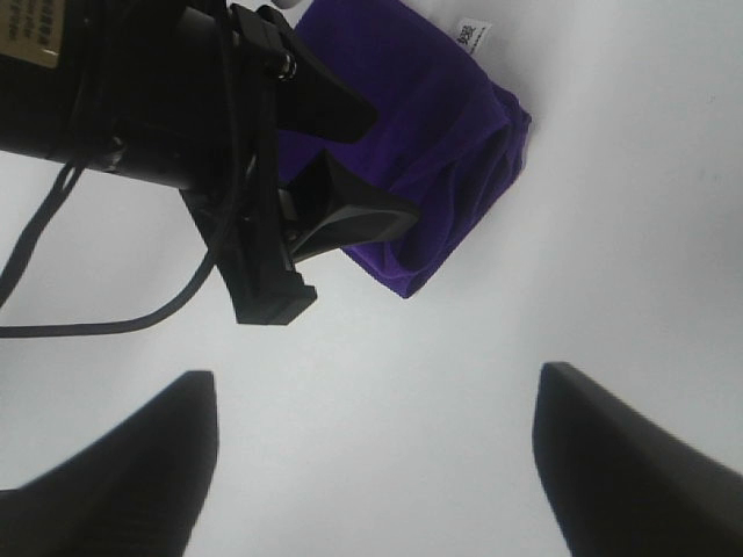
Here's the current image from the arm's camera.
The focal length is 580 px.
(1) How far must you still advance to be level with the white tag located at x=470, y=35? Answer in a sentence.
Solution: The forward distance from the fingertips along the gripper's pointing direction to the white tag located at x=470, y=35 is 0.262 meters.
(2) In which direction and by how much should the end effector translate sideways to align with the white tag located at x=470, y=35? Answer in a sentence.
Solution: Taken left-right from the claw, the white tag located at x=470, y=35 is located 0.063 meters to the right.
